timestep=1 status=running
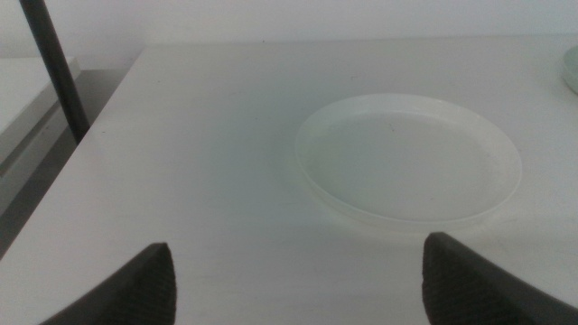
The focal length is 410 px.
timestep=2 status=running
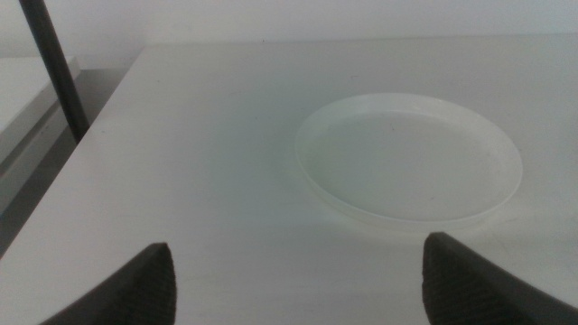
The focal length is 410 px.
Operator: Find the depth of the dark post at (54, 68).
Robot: roughly 0.384m
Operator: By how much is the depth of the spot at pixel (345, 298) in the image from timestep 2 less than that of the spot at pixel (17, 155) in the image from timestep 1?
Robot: 0.199m
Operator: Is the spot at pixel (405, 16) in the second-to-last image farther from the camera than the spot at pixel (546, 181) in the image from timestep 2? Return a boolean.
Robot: true
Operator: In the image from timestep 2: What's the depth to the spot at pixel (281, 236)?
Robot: roughly 0.303m
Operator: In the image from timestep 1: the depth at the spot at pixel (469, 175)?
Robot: roughly 0.350m
